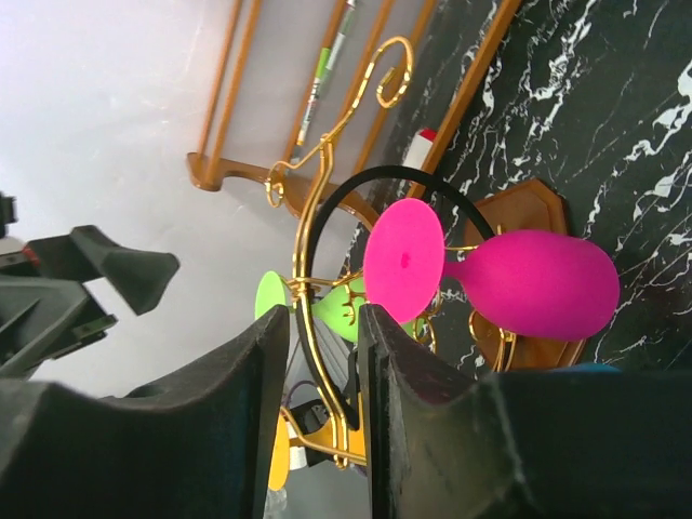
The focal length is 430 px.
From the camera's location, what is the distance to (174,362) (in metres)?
0.852

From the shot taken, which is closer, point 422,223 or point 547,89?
point 422,223

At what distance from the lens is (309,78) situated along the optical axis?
2.121 ft

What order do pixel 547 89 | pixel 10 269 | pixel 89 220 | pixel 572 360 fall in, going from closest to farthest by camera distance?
pixel 10 269
pixel 572 360
pixel 547 89
pixel 89 220

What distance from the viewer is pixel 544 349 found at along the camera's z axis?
445mm

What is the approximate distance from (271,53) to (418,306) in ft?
1.693

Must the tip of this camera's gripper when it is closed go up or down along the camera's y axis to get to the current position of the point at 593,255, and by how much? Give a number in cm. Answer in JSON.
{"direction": "up", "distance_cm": 2.2}

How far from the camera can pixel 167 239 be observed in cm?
70.2

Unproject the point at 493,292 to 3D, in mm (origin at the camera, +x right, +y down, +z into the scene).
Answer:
(100, 20, 288)

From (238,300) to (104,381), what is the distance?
0.295 metres

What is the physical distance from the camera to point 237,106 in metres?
0.630

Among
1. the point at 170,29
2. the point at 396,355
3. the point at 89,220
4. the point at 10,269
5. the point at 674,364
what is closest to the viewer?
the point at 396,355

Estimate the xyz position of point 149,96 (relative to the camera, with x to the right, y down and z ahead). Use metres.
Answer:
(-0.270, -0.228, 0.577)

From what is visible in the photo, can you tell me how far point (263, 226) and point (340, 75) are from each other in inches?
11.57

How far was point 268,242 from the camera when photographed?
0.788 meters

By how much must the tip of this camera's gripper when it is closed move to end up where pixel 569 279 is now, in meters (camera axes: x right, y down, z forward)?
(0.158, -0.006, 0.135)

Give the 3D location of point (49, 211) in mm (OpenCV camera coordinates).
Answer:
(-427, -75, 603)

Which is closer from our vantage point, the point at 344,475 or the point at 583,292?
the point at 583,292

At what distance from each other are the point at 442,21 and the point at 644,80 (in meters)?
0.330

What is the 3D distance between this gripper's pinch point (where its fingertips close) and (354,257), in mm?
652

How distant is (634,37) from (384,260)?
0.355 m

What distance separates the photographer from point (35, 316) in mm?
279

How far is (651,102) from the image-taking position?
15.23 inches

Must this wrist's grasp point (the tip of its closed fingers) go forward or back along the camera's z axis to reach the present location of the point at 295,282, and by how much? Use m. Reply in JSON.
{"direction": "forward", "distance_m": 0.175}

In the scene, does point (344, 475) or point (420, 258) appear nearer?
point (420, 258)

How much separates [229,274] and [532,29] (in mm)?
604

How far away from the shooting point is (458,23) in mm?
598
